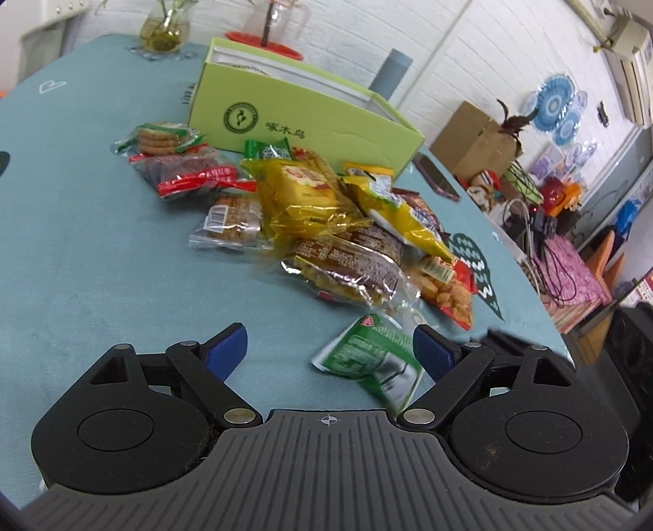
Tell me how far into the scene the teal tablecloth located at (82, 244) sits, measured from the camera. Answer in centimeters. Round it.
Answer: The teal tablecloth located at (82, 244) sits about 15 centimeters away.
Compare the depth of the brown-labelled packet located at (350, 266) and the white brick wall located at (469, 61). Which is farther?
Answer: The white brick wall, by depth.
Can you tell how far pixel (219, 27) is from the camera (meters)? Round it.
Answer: It's about 0.54 meters away.
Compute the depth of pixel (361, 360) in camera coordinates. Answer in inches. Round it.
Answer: I'd say 7 inches.
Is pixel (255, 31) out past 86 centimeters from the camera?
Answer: no
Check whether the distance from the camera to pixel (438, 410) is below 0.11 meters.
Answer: yes
